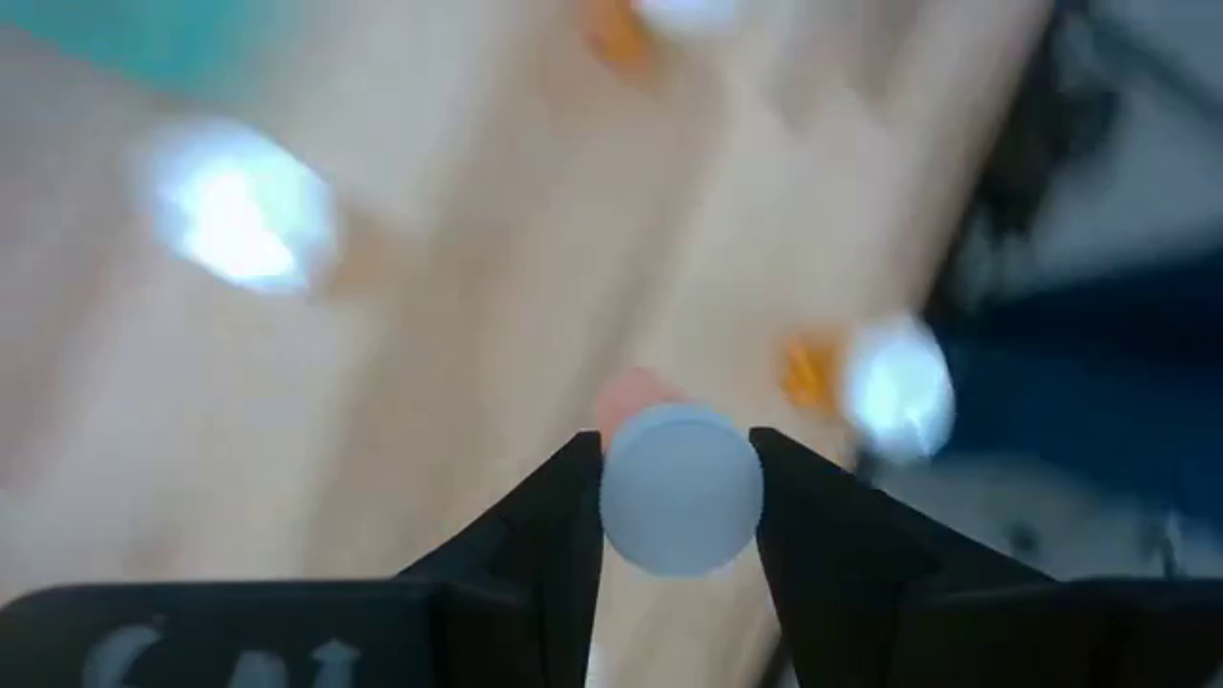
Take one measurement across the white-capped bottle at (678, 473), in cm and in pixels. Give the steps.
Real size ≈ 2.3 cm
Edges: (602, 473), (761, 473)
Size in the image = 761 − 602 = 159 px
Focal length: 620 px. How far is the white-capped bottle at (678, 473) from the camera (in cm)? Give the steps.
Distance = focal length × real size / size in the image = 620 × 2.3 / 159 = 9.0 cm
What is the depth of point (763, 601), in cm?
31.4
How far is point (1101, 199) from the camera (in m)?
0.304
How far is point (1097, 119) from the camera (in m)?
0.270
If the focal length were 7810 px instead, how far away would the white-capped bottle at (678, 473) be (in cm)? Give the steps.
Distance = focal length × real size / size in the image = 7810 × 2.3 / 159 = 113.0 cm
